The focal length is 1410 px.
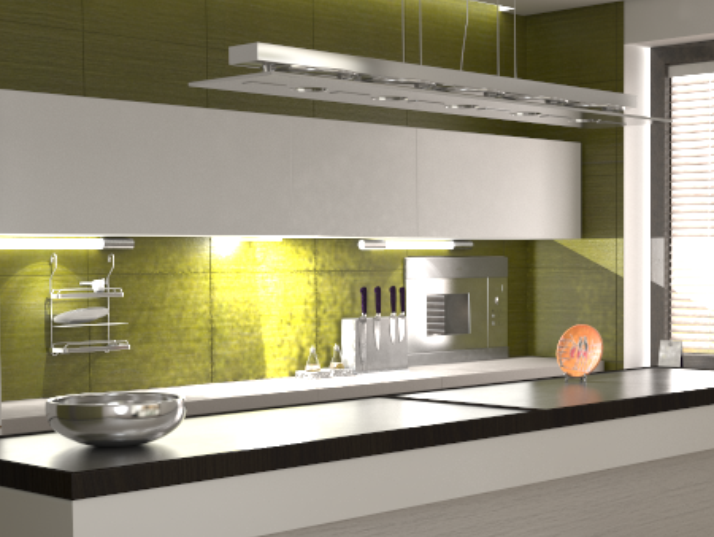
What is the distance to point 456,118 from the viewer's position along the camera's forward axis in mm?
6231

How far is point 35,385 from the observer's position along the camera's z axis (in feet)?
15.8

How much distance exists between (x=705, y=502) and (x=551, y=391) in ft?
2.64

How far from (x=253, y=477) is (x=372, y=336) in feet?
8.47

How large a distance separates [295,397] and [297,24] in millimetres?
1539

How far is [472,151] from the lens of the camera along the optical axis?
5805 millimetres

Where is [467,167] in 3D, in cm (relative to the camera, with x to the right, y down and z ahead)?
(45, -41, 578)

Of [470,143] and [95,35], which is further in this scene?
[470,143]

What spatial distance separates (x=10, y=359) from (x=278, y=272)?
1181 millimetres

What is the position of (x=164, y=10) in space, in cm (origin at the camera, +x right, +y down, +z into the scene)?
(-68, -92, 518)

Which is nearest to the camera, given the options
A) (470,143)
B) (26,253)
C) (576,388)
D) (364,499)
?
(364,499)

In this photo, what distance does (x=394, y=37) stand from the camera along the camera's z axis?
5967 mm

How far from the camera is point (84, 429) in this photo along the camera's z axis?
3130 millimetres

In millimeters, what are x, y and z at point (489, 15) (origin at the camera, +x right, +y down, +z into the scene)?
(601, -1140, 6379)

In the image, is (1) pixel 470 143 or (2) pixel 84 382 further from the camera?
(1) pixel 470 143

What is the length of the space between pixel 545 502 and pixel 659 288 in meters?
2.30

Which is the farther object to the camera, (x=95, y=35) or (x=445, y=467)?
(x=95, y=35)

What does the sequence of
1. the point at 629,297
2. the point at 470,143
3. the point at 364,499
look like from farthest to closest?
1. the point at 629,297
2. the point at 470,143
3. the point at 364,499

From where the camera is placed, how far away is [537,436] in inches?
149

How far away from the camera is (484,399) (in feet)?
13.6

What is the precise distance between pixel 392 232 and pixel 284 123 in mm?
664

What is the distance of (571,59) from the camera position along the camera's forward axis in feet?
20.9

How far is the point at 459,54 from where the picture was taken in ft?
20.5
